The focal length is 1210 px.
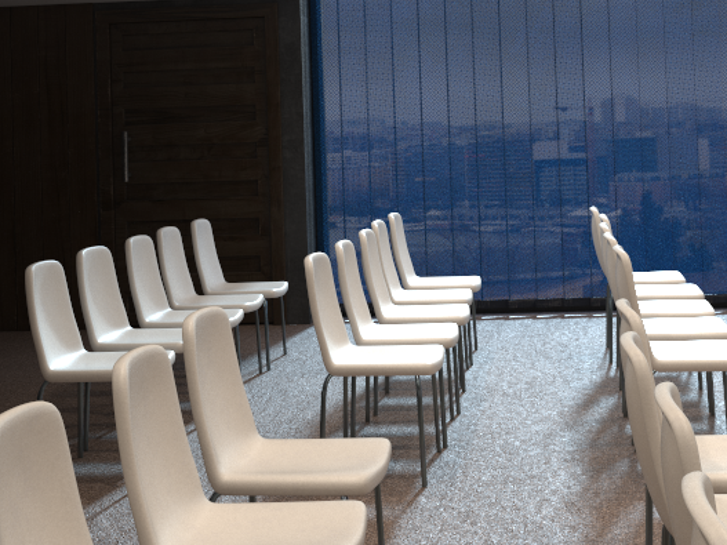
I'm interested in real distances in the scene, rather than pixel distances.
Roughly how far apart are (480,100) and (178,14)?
236 centimetres

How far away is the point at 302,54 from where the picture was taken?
8984 millimetres

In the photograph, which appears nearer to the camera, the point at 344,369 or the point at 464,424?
the point at 344,369

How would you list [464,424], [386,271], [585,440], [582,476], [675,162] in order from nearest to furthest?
[582,476] < [585,440] < [464,424] < [386,271] < [675,162]

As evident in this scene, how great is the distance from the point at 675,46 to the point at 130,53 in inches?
162

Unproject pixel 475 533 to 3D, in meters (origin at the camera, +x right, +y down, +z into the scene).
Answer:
(0.39, 0.89, 4.36)

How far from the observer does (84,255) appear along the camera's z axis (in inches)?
230

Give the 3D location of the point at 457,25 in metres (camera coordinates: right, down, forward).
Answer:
(0.70, -1.85, 8.96)

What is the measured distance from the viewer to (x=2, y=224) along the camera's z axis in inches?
371

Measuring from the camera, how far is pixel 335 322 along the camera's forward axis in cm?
533

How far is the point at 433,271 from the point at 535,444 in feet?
12.5

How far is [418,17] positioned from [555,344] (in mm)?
2749

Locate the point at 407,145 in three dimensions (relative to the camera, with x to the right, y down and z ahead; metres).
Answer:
(0.33, -0.96, 9.12)

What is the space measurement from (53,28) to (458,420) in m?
4.97

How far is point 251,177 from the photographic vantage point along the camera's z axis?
9129 millimetres

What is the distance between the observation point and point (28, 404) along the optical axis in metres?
2.46

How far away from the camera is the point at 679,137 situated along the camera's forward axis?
8.80m

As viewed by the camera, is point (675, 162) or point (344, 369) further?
point (675, 162)

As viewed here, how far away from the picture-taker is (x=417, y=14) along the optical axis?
29.5 ft

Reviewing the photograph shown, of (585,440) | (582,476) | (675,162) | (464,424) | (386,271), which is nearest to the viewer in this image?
(582,476)

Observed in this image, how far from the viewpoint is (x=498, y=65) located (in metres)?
8.96

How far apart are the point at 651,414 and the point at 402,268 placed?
4718 millimetres
